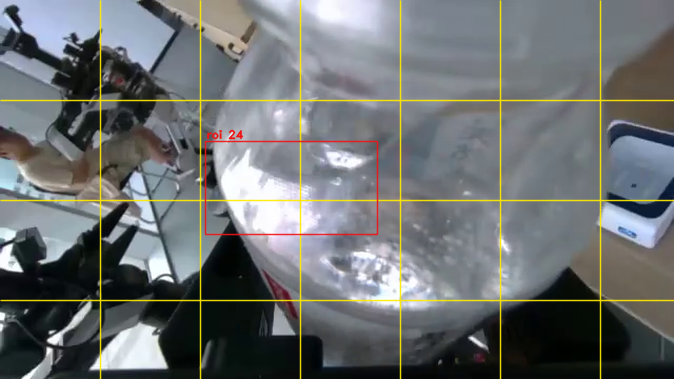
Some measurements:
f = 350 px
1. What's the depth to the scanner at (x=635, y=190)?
In this image, the depth of the scanner at (x=635, y=190) is roughly 41.3 cm.
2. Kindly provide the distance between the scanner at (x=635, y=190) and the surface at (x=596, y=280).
The Euclidean distance from the scanner at (x=635, y=190) to the surface at (x=596, y=280) measures 12.2 cm.
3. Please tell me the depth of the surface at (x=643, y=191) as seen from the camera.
The surface at (x=643, y=191) sits 40.7 cm from the camera.
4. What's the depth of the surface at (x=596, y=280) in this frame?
Looking through the camera, the surface at (x=596, y=280) is about 43.9 cm away.
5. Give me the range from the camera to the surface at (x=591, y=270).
From where the picture was taken, the surface at (x=591, y=270) is about 44.7 cm away.
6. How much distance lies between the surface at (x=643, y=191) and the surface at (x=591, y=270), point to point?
The direct distance between the surface at (x=643, y=191) and the surface at (x=591, y=270) works out to 11.6 cm.
